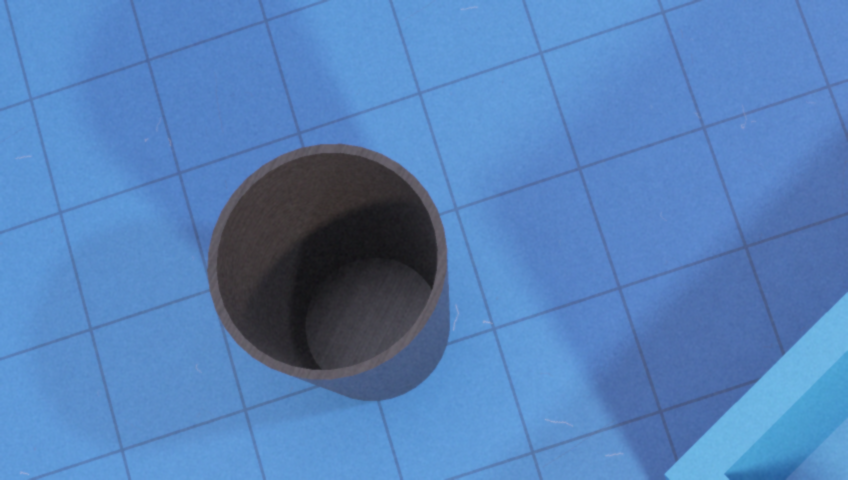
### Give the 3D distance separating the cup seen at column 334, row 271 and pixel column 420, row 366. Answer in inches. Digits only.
2.5

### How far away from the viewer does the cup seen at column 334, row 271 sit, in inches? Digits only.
32.3

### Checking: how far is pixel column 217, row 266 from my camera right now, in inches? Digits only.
29.0

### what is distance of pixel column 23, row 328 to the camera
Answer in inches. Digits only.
32.9

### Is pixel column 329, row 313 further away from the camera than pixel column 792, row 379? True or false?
True

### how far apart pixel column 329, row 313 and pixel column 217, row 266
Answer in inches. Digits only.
3.5

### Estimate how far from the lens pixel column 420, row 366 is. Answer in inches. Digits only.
30.6

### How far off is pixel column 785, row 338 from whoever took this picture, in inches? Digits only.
31.3

